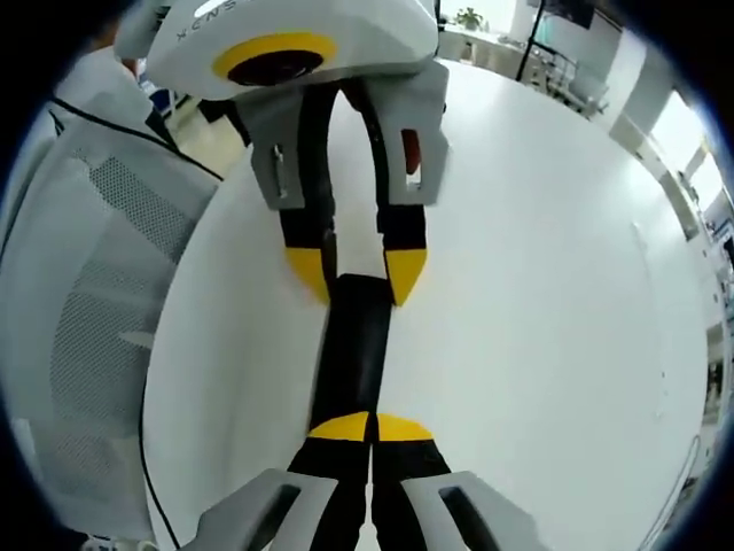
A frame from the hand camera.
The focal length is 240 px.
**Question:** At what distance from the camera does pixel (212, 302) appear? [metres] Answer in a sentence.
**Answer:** The z-distance from the camera to pixel (212, 302) is 0.168 m.

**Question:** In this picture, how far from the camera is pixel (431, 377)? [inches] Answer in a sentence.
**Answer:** From the viewpoint of this photo, pixel (431, 377) is 5.8 in away.

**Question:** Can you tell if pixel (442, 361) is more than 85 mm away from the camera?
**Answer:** yes

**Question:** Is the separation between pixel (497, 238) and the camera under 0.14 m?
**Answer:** no

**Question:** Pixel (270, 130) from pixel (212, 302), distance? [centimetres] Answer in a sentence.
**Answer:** Pixel (270, 130) and pixel (212, 302) are 14.3 cm apart.

